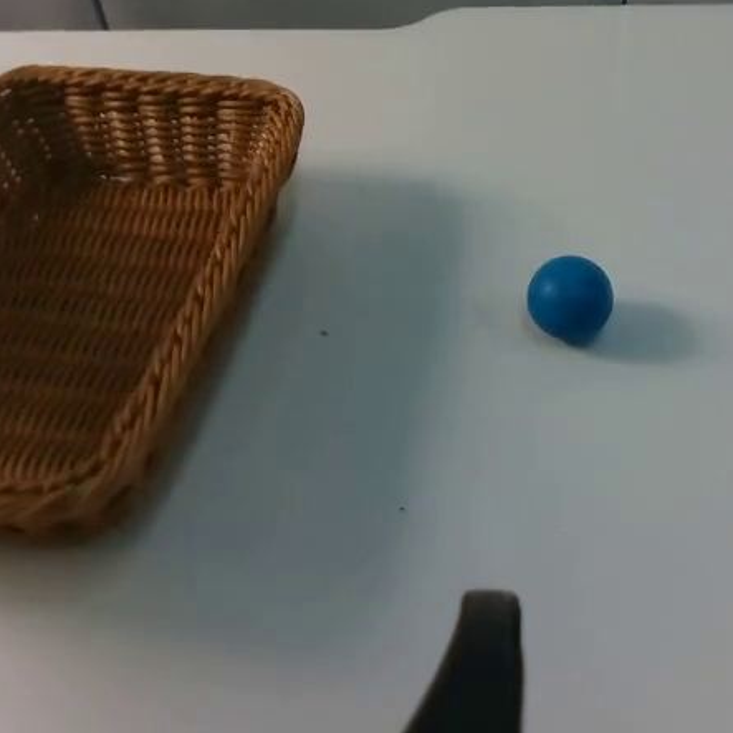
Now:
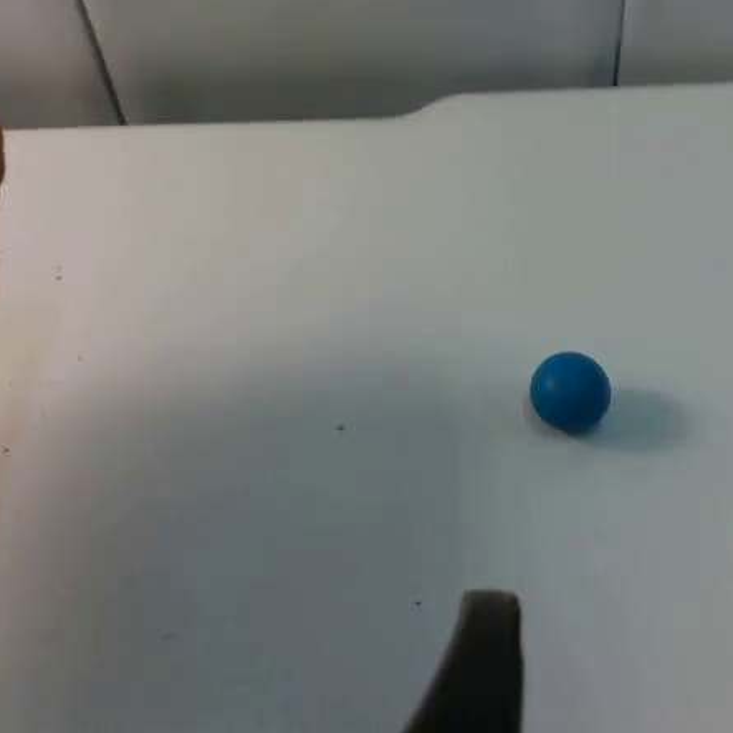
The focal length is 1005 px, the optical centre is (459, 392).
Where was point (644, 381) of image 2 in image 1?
[649, 294]
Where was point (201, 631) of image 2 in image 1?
[164, 531]
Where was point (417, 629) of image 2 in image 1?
[399, 535]
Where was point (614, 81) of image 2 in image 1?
[624, 0]
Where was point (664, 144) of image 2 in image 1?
[675, 62]
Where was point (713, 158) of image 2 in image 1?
[727, 77]
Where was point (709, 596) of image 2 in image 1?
[713, 510]
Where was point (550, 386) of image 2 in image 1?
[548, 292]
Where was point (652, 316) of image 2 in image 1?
[659, 230]
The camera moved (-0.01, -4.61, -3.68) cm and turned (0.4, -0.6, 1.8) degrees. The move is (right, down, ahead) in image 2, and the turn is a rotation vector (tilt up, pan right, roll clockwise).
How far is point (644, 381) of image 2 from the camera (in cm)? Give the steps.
Same point in image 1: (649, 294)
Lens distortion: small
Without the rotation = (649, 294) rotated by (-0.4, 0.6, -1.8) degrees = (657, 295)
Parallax in y = 295 - 381 = -86 px
Pixels from centre = 295 - 392 = -97 px
Depth = (focal length · move down - pixels from centre · move ahead) / parallax = (1005 · (-4.61) - (-97) · (-3.68)) / (-86) = (-4633.05 - 356.96) / (-86) = -4990.01 / (-86) = 58.0 cm
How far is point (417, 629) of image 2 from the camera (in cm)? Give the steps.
Same point in image 1: (399, 535)
Lens distortion: small
Without the rotation = (399, 535) rotated by (-0.4, 0.6, -1.8) degrees = (414, 544)
Parallax in y = 544 - 629 = -85 px
Pixels from centre = 544 - 392 = 152 px
Depth = (focal length · move down - pixels from centre · move ahead) / parallax = (1005 · (-4.61) - 152 · (-3.68)) / (-85) = (-4633.05 - (-559.36)) / (-85) = -4073.69 / (-85) = 47.9 cm
